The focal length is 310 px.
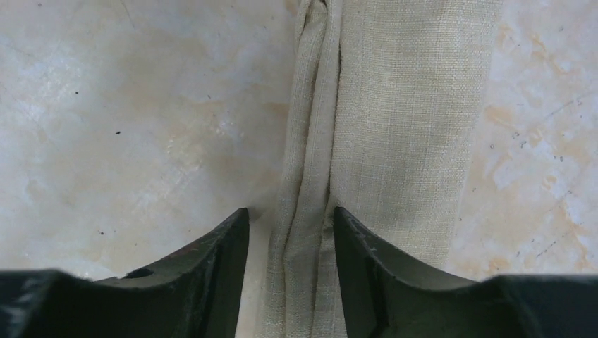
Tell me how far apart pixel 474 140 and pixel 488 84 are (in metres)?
0.030

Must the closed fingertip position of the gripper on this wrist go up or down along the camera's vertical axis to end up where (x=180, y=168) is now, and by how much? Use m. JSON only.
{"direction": "up", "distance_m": 0.022}

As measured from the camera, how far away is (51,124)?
0.131 m

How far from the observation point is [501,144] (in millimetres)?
166

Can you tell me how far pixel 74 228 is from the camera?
141 mm

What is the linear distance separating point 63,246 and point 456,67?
0.197 m

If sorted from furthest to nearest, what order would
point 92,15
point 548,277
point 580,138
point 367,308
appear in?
point 580,138, point 92,15, point 367,308, point 548,277

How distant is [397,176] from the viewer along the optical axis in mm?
144

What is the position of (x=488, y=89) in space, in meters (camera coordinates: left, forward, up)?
(-0.099, 0.158, 0.043)

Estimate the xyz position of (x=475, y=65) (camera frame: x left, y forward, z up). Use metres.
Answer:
(-0.078, 0.134, 0.047)

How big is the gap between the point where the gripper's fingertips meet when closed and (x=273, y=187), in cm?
1.5

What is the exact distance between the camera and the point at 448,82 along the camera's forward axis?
0.439 ft

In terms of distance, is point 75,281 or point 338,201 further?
point 338,201

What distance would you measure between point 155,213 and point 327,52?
0.361 ft

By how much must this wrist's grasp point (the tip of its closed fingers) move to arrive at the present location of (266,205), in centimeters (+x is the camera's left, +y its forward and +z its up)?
(1.3, 0.4, 0.3)

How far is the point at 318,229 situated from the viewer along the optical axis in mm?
149

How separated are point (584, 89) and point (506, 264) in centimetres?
10.8

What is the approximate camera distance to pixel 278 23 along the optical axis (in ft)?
0.450

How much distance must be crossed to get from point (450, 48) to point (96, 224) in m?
0.179

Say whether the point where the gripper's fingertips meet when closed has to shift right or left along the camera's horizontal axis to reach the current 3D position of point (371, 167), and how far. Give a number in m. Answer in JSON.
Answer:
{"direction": "right", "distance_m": 0.038}

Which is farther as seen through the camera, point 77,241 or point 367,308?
point 77,241

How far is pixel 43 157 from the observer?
13.3 centimetres

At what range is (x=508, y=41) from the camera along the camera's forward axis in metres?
0.155

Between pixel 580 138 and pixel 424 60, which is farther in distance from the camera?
pixel 580 138

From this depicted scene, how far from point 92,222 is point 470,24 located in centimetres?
19.2

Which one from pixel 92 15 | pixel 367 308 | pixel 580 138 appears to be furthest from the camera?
pixel 580 138

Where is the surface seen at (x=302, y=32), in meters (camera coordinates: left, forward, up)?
(-0.002, 0.138, 0.063)
